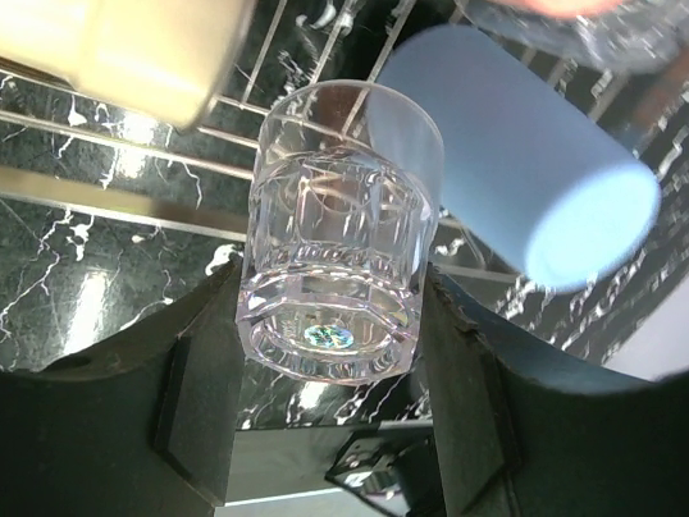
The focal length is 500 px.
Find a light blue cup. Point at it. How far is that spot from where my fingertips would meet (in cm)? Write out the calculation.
Where the fingertips would meet: pixel (336, 279), depth ~ 14.9 cm
Light blue cup: pixel (547, 190), depth ~ 17.8 cm
Ahead = object depth - fingertip depth = 17.8 - 14.9 = 2.9 cm
Right of the fingertips ~ 7.5 cm
Down from the fingertips ~ -2.8 cm
Straight-line distance = sqrt(ahead**2 + right**2 + down**2) = sqrt(2.9**2 + 7.5**2 + (-2.8)**2) = 8.5 cm
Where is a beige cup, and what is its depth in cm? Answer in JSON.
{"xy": [137, 18], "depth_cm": 14.6}
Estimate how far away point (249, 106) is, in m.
0.279
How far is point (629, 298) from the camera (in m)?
0.585
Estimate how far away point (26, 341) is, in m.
0.317
